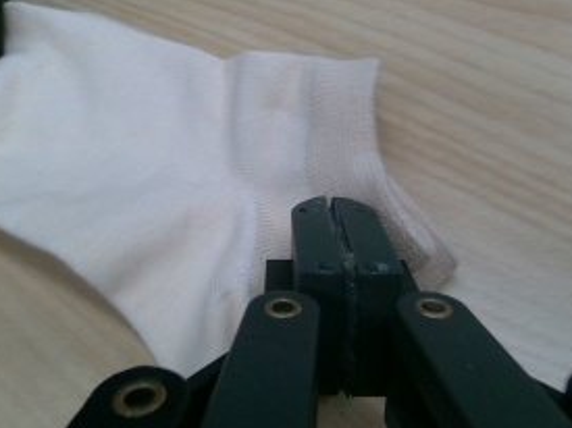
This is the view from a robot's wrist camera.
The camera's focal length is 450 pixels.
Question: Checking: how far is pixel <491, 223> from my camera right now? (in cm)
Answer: approx. 11 cm

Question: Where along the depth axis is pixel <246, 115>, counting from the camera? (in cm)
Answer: approx. 12 cm

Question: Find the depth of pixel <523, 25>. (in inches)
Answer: approx. 5 in

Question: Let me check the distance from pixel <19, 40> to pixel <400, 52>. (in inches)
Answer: approx. 5 in

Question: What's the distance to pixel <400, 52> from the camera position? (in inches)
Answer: approx. 6 in

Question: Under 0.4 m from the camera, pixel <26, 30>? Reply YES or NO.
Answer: YES

